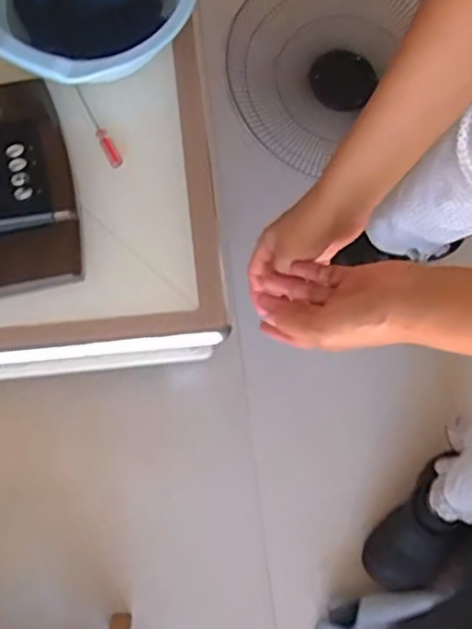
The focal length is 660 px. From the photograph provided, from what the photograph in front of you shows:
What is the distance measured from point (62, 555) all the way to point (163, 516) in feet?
0.643

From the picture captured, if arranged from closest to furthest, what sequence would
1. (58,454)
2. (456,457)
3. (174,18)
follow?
1. (174,18)
2. (456,457)
3. (58,454)

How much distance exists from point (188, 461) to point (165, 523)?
0.394 feet

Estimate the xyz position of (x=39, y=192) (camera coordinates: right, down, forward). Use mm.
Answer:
(-231, -143, 745)

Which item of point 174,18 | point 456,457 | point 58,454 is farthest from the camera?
point 58,454

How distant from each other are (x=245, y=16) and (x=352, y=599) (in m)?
1.087

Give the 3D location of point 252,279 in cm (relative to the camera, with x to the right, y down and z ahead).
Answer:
(1.5, -3.3, 61.4)

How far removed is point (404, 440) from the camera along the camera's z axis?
128.4cm

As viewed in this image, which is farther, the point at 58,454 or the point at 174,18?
the point at 58,454

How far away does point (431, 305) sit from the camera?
0.445 metres

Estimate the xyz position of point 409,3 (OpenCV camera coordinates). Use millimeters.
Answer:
(354, -638, 1341)

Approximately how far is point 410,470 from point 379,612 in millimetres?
245

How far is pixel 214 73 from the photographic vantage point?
4.242ft

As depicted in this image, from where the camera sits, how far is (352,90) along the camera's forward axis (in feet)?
4.309

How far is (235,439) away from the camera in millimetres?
1320

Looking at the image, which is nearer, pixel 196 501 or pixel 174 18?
pixel 174 18

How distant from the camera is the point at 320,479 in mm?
1305

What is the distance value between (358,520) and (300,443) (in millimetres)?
164

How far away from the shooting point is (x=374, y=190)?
0.525 m

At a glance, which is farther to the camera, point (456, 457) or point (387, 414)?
point (387, 414)

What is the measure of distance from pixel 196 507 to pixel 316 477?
23.4 cm

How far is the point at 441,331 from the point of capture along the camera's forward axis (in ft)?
1.457

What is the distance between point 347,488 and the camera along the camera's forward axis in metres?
1.291
